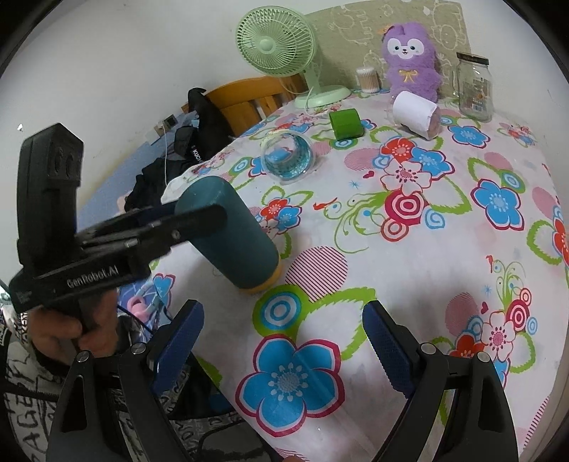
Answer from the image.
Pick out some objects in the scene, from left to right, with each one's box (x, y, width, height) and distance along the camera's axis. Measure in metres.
- black bag: [174, 88, 59, 77], 0.960 m
- wooden chair: [207, 75, 100, 61], 0.841 m
- green cylinder: [329, 108, 36, 33], 0.307 m
- cotton swab container: [356, 66, 25, 27], 0.432 m
- white paper roll: [393, 91, 47, 49], 0.235 m

